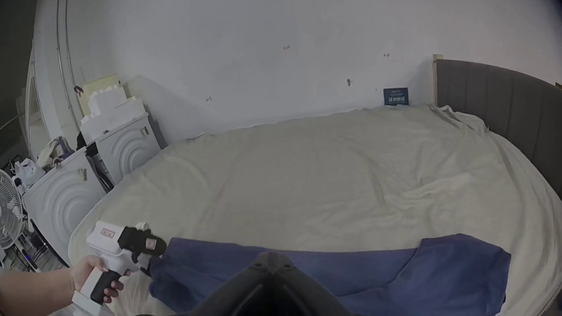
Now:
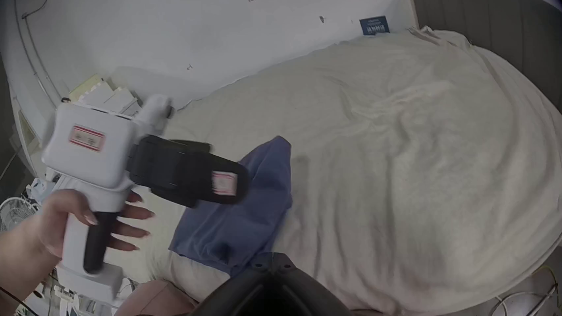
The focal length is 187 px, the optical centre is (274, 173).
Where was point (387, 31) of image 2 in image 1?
[407, 103]
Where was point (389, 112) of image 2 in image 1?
[419, 205]
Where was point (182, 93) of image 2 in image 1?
[194, 123]
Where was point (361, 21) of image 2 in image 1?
[385, 90]
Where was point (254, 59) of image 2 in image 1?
[275, 108]
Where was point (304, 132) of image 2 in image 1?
[338, 214]
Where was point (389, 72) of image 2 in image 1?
[417, 157]
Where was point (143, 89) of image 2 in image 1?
[157, 106]
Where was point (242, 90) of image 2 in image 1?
[261, 140]
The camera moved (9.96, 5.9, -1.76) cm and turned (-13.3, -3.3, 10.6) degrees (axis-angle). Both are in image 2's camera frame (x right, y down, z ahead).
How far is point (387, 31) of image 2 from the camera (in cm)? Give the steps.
Same point in image 1: (407, 103)
Lens distortion: too large to triangulate
Depth ≈ 79.0 cm
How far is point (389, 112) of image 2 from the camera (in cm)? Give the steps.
Same point in image 1: (419, 205)
Lens distortion: too large to triangulate
Depth ≈ 32.5 cm
